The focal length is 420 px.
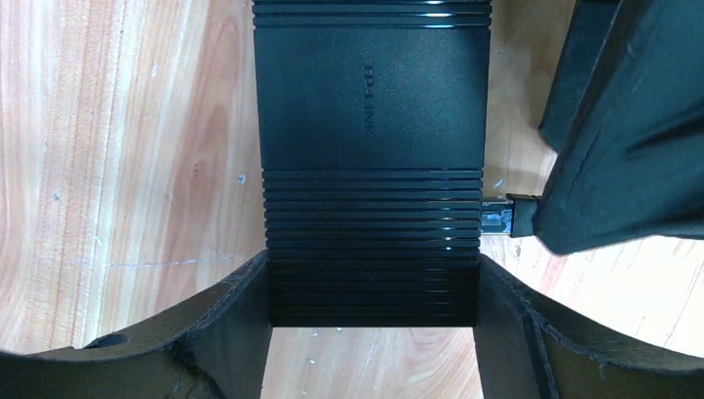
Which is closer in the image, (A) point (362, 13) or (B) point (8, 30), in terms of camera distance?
(A) point (362, 13)

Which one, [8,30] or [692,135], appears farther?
[8,30]

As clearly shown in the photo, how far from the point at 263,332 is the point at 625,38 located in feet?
0.364

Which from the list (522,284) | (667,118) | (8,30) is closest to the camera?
(667,118)

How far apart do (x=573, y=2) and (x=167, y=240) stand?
0.164 metres

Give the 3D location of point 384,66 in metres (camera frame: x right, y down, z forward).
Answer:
(0.009, -0.036, 0.117)

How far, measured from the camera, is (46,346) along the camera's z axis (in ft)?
0.541

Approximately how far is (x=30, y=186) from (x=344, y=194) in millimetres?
112

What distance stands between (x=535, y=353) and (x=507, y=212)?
2.24 inches

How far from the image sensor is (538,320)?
0.085 metres

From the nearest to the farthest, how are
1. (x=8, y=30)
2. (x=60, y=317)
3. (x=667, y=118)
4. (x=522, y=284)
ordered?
1. (x=667, y=118)
2. (x=522, y=284)
3. (x=8, y=30)
4. (x=60, y=317)

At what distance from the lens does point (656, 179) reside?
87 millimetres

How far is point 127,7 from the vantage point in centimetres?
14.1

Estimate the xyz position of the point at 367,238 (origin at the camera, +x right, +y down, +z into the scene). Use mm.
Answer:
(5, 12, 126)

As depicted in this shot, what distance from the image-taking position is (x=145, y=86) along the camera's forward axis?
0.478 feet

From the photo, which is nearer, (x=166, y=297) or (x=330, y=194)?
(x=330, y=194)

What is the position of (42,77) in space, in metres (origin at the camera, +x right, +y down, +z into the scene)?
(-0.101, -0.040, 0.145)

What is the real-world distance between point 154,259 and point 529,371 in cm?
13.2

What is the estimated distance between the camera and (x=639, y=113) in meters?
0.079

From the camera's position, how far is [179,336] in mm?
76

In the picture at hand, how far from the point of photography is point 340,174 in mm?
123

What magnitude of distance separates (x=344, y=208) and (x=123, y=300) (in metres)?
0.097

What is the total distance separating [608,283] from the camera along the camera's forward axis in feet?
0.528
